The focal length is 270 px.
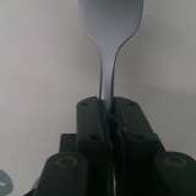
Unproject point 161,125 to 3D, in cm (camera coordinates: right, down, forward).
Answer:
(3.0, 1.3, 12.8)

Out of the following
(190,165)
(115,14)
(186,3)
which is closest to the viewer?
(190,165)

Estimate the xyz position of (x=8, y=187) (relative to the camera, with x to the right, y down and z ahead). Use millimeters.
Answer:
(-48, 48, 139)

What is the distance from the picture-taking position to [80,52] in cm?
13.3

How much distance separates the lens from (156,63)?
5.02 inches

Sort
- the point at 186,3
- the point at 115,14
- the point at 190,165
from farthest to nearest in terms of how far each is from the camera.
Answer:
the point at 186,3 > the point at 115,14 > the point at 190,165

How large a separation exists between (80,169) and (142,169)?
0.062ft

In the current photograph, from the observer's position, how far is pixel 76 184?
6.2 centimetres

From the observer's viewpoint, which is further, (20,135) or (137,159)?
(20,135)

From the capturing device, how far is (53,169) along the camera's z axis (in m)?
0.068

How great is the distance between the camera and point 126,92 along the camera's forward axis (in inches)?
5.10

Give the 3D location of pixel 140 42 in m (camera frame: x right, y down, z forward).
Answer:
(0.020, -0.026, 0.128)

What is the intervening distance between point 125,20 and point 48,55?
5.6cm

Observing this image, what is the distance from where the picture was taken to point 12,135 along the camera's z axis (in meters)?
0.138

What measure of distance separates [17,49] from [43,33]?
16 millimetres

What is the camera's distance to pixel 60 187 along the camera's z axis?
6.0 cm

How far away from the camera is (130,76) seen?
129 millimetres

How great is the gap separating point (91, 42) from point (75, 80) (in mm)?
20

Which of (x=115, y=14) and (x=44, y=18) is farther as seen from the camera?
(x=44, y=18)

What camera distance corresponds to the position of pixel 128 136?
3.04 inches

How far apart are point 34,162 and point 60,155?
69 millimetres

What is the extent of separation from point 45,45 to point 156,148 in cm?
8.4

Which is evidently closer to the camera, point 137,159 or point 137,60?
point 137,159
